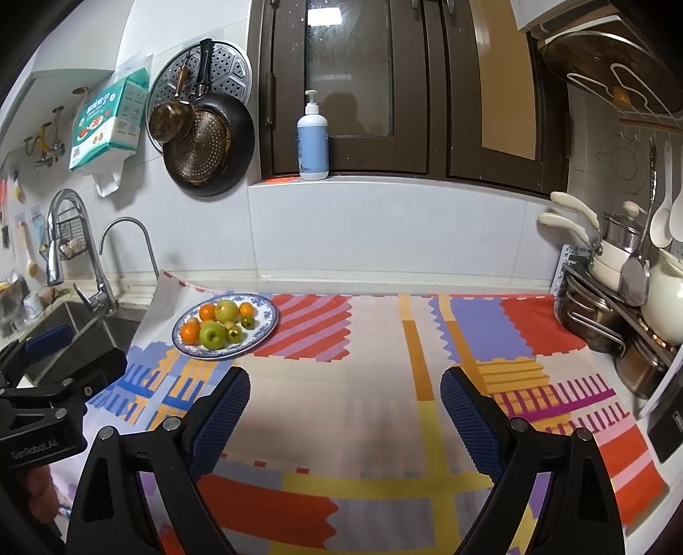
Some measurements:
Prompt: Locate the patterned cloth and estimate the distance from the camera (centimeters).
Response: 384,363, 39.5 cm

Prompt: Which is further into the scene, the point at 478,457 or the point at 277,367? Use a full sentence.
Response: Ranking the point at 478,457 and the point at 277,367 by depth, the farther comes out as the point at 277,367.

